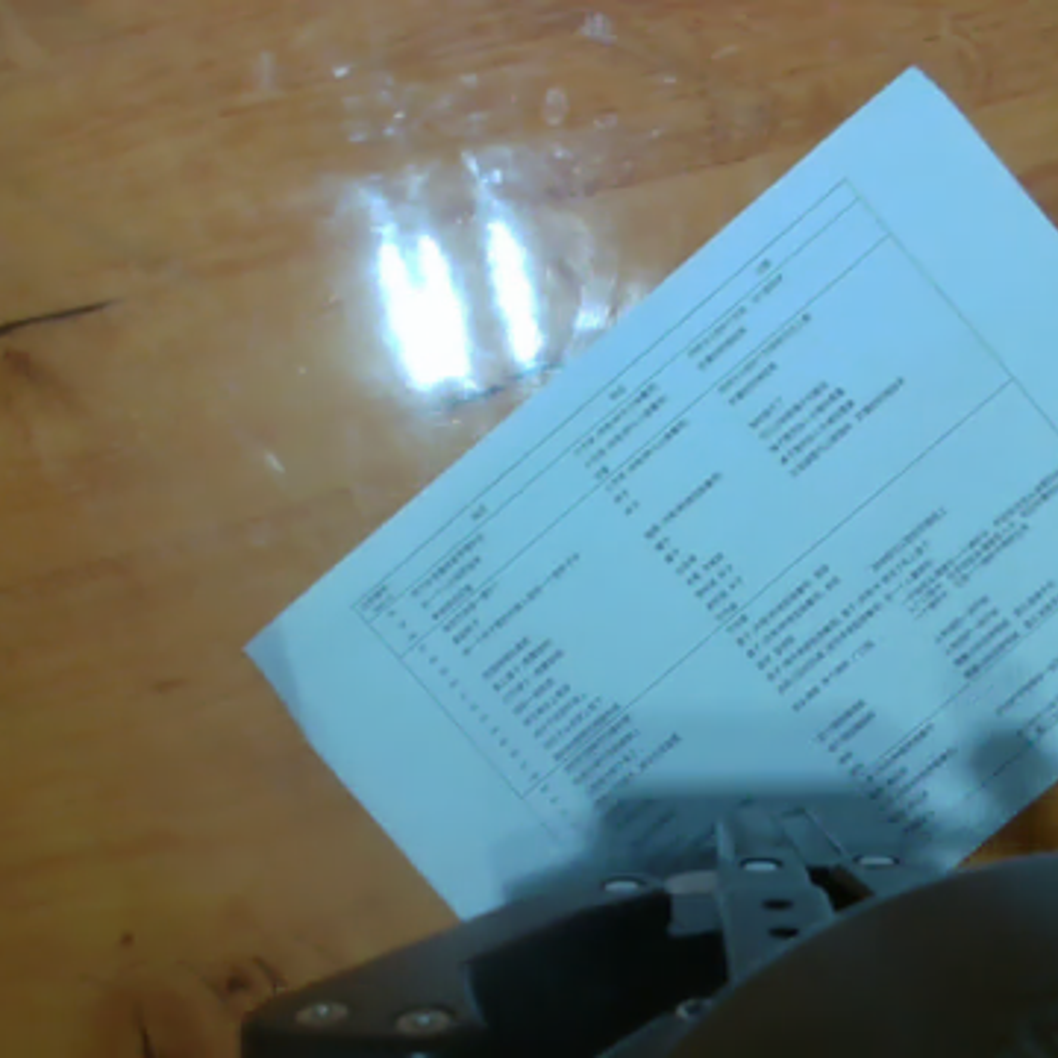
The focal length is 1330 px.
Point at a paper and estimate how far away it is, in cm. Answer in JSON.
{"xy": [871, 524], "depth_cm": 44.4}
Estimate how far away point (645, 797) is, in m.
0.45
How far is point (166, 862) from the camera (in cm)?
44.8
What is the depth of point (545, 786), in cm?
44.7
